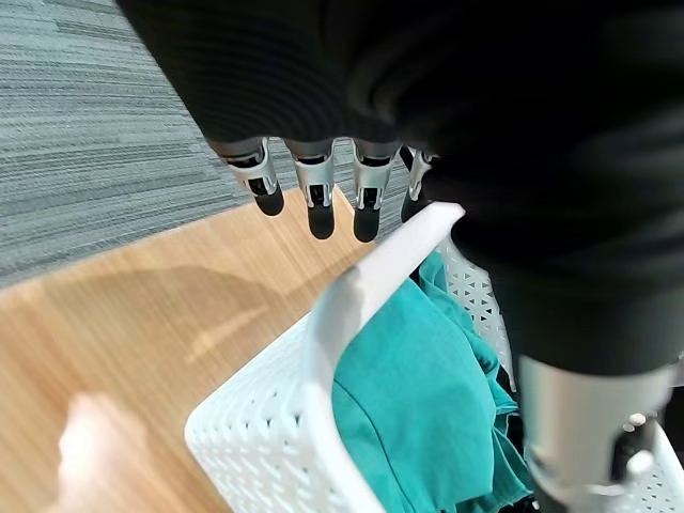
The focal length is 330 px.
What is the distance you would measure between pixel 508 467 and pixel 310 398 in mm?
193

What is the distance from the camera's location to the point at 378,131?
0.276ft

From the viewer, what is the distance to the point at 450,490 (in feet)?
0.604

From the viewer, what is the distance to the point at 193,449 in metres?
0.158

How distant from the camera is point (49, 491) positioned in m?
0.125

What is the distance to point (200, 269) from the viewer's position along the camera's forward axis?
0.635ft

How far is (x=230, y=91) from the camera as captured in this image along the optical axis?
0.072m

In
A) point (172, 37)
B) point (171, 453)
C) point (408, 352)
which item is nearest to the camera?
point (172, 37)

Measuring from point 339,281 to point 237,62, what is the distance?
0.069m

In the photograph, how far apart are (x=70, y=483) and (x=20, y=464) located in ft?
0.061

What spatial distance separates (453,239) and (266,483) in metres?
0.109

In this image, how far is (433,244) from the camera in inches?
5.75

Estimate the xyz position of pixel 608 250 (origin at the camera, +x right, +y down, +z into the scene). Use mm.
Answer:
(39, -4, 51)

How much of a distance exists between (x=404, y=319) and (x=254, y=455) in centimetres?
12.0

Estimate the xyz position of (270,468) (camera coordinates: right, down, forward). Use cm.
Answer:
(-2.6, 6.4, 11.2)

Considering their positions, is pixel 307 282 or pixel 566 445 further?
pixel 307 282

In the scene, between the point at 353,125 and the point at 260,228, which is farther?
the point at 260,228

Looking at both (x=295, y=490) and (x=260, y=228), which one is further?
(x=260, y=228)

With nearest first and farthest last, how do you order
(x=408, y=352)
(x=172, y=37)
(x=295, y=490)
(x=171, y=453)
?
(x=172, y=37)
(x=295, y=490)
(x=171, y=453)
(x=408, y=352)

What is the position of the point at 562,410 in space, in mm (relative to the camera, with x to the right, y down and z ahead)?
(44, 28, 69)

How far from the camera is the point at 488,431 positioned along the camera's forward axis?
0.648 ft

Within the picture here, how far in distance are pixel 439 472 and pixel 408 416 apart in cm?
3.4

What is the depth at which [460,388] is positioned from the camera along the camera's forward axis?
19.9 cm
